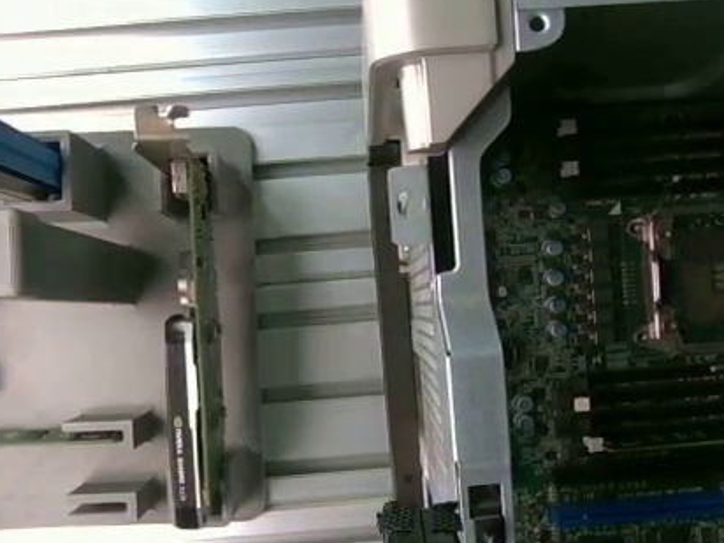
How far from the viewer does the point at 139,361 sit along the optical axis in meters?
0.367

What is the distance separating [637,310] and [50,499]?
0.323m

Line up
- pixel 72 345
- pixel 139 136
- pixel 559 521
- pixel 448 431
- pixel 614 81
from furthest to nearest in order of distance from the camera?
pixel 72 345, pixel 559 521, pixel 614 81, pixel 139 136, pixel 448 431

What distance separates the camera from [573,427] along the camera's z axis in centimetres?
34.3

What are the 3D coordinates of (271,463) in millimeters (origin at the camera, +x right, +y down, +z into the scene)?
(-49, 103, 367)

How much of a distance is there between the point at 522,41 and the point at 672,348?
0.207 m

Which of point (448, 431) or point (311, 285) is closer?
point (448, 431)

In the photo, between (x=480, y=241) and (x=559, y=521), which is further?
(x=559, y=521)

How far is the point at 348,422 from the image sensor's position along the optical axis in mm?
367

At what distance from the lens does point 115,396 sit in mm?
366

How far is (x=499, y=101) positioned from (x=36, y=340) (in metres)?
0.277

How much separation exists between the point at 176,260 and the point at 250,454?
109 millimetres

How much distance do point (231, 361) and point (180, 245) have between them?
0.067m

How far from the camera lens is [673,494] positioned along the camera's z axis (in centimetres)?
34.3

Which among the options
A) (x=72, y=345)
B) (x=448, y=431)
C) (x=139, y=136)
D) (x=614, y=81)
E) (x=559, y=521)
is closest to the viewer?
(x=448, y=431)

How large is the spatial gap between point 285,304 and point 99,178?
115mm

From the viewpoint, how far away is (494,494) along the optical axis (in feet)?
0.656

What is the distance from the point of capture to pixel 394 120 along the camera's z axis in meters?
0.284

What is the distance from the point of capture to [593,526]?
1.129 ft

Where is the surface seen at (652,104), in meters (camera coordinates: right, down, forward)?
(0.146, -0.084, 0.348)

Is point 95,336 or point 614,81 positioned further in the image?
point 95,336

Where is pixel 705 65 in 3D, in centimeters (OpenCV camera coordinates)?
(15.5, -9.2, 31.2)

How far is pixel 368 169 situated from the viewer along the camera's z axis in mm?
373
